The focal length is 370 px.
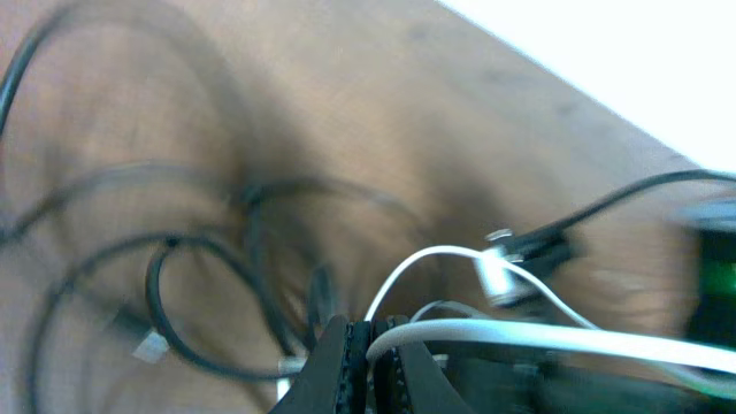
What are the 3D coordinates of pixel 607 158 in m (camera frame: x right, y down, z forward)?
(0.345, -0.072, 0.541)

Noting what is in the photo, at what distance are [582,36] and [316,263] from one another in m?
0.480

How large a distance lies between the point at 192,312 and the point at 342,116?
0.188 meters

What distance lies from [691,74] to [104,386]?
0.745m

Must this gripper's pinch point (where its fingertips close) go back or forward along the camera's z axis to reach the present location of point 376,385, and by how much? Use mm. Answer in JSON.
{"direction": "back", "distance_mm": 18}

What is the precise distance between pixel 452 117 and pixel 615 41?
296 mm

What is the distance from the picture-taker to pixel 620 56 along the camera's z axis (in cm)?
51.7

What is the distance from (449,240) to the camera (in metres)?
0.326

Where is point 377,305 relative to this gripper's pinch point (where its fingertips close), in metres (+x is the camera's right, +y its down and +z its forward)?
(0.006, 0.037, 0.173)

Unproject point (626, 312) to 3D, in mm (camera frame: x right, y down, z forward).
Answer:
(291, 120, 423)

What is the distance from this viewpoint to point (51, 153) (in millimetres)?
202

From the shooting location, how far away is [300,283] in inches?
9.70

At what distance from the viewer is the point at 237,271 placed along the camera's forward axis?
0.229 metres

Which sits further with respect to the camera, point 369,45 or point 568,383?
point 369,45

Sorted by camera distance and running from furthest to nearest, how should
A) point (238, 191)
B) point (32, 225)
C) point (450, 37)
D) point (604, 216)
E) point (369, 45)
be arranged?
1. point (604, 216)
2. point (450, 37)
3. point (369, 45)
4. point (238, 191)
5. point (32, 225)

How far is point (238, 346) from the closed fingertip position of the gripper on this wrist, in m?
0.148

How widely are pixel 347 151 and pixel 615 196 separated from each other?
1.347ft

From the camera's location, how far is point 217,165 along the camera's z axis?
24.6 cm

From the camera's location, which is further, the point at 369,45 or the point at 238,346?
the point at 369,45

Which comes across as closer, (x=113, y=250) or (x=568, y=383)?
(x=568, y=383)

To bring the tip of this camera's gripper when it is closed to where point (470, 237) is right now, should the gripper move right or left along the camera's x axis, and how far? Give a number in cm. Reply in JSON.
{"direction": "right", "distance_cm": 9.2}

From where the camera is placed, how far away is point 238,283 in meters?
0.227

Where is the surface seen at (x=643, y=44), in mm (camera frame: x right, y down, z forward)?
(367, -220, 498)

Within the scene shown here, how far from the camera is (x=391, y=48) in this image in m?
0.382

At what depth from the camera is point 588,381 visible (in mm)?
145

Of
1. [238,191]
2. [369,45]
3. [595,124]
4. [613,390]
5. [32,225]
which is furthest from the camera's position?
[595,124]

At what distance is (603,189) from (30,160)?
0.580 m
